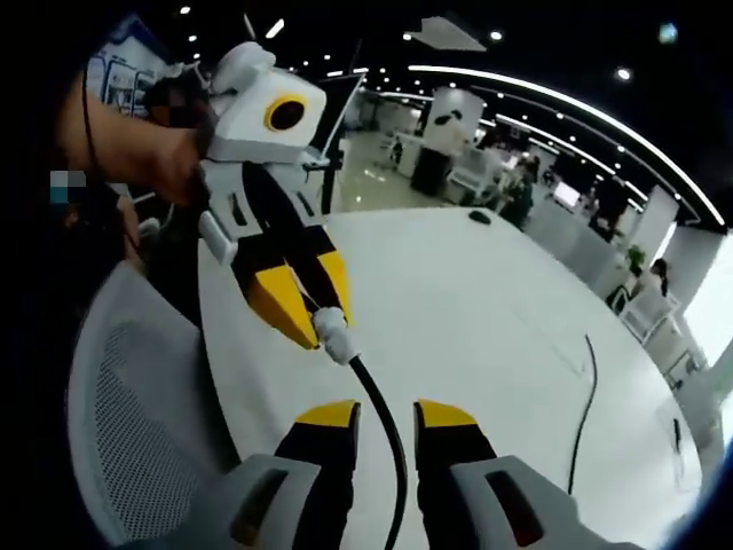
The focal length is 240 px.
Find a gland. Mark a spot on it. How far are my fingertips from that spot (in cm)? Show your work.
Where the fingertips would meet: at (383, 395), depth ≈ 12.5 cm
Gland: at (330, 332), depth ≈ 12.5 cm
Forward = object depth - fingertip depth = 12.5 - 12.5 = 0.0 cm
Right of the fingertips ≈ -2.8 cm
Down from the fingertips ≈ -3.6 cm
Total distance = √(forward² + right² + down²) = √(0.0² + (-2.8)² + (-3.6)²) = 4.6 cm
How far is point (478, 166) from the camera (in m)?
2.399
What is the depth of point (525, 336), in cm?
43.3
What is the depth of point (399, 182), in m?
3.696
